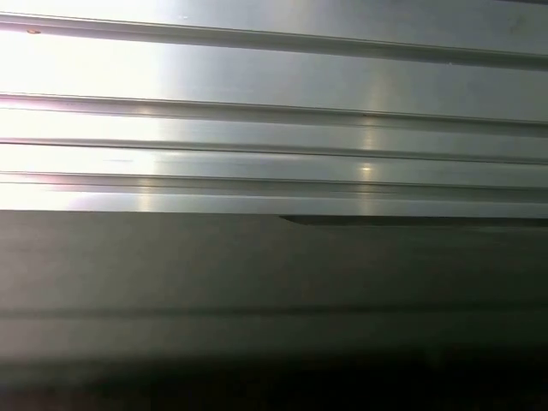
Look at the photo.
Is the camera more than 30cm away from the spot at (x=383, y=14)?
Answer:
no
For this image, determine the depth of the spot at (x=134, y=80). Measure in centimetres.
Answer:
18.4cm
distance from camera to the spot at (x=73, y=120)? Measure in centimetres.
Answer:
19.0cm
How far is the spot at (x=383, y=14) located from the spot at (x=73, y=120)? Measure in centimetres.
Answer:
18.6cm
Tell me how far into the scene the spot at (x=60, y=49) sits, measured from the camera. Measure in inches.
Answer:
7.0in
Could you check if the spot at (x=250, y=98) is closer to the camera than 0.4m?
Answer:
yes
